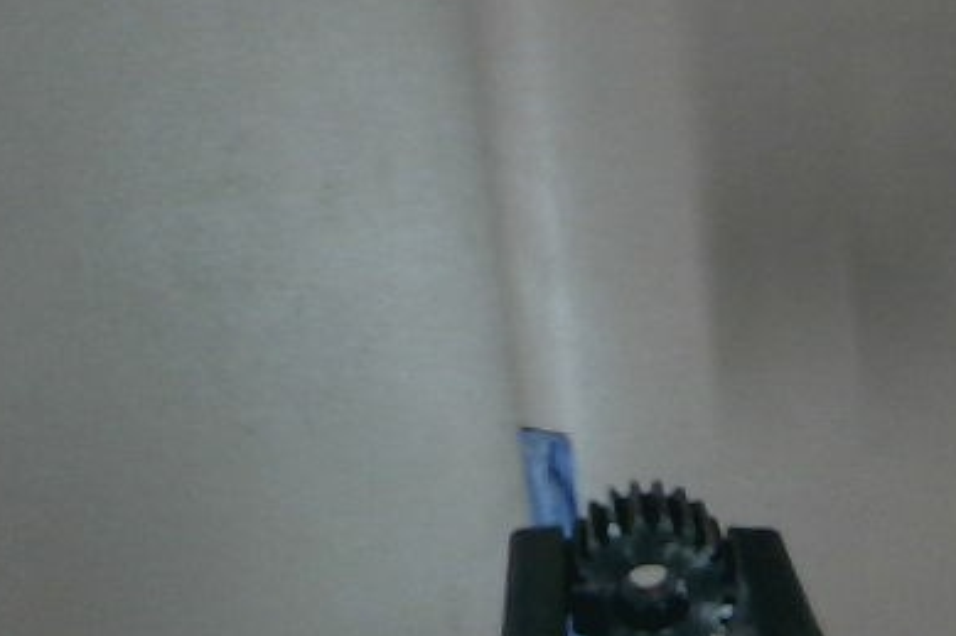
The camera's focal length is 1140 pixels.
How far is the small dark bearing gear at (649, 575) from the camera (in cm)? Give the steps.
Actual size ≈ 2.0 cm
Edges: (576, 575), (731, 575)
Size in the image = 731 − 576 = 155 px
Depth = focal length × actual size ÷ size in the image = 1140 × 2.0 ÷ 155 = 14.7 cm
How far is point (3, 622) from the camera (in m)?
0.24
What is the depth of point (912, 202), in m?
0.20
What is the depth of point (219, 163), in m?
0.22
